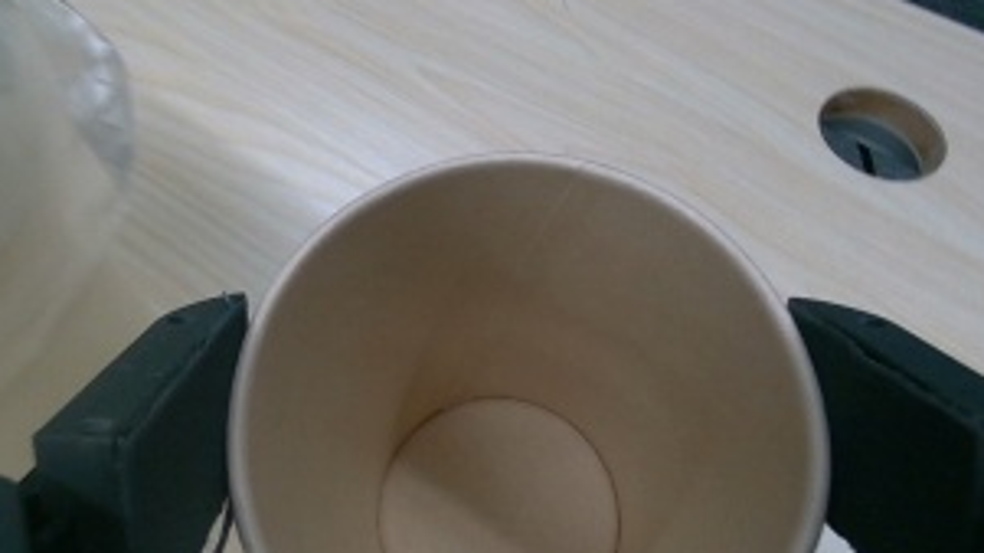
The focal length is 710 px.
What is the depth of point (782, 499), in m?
0.08
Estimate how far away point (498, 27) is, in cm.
31.6
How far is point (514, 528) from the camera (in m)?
0.14
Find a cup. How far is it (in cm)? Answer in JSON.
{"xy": [531, 427], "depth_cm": 15.8}
